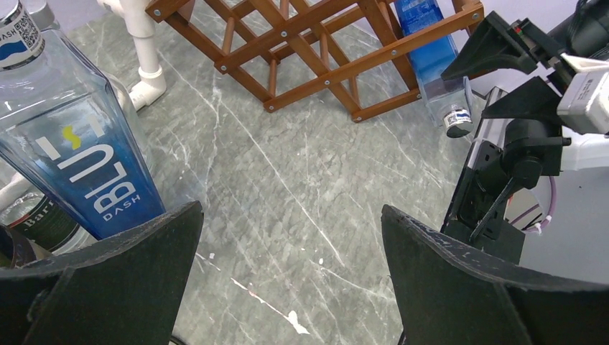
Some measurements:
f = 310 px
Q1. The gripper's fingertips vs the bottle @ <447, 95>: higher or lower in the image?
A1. lower

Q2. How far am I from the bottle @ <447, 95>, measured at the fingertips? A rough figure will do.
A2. 341 mm

